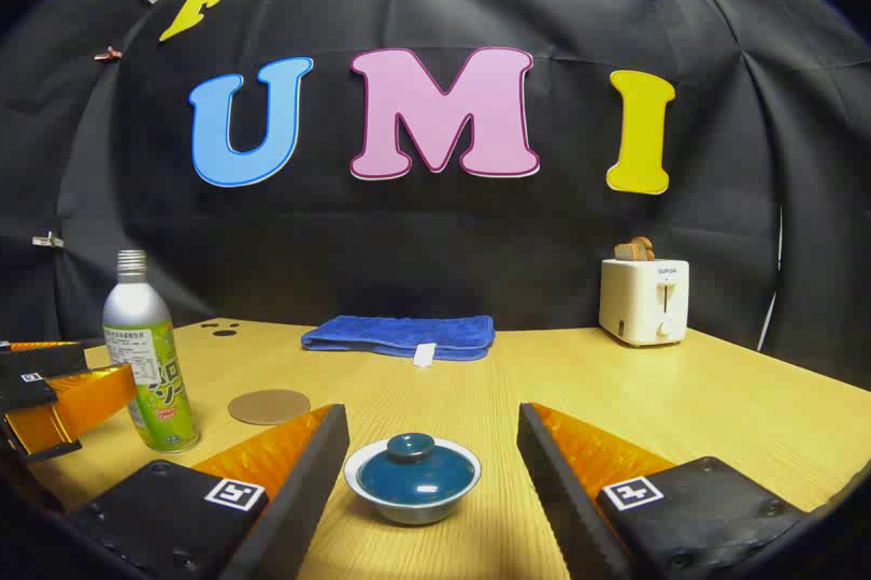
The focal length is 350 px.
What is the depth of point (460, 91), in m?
0.620
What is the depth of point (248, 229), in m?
0.723
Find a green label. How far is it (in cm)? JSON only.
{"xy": [142, 343], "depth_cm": 17.6}
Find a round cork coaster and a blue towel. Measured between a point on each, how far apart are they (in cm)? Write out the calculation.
Round cork coaster: at (266, 407), depth ~ 33.8 cm
Blue towel: at (381, 335), depth ~ 66.0 cm
Gap in the image plane ~ 9.9 cm
Depth gap = 66.0 - 33.8 = 32.2 cm
Straight-line distance = sqrt(gap in the image plane**2 + depth gap**2) = sqrt(9.9**2 + 32.2**2) = 33.7 cm
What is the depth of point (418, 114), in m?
0.637
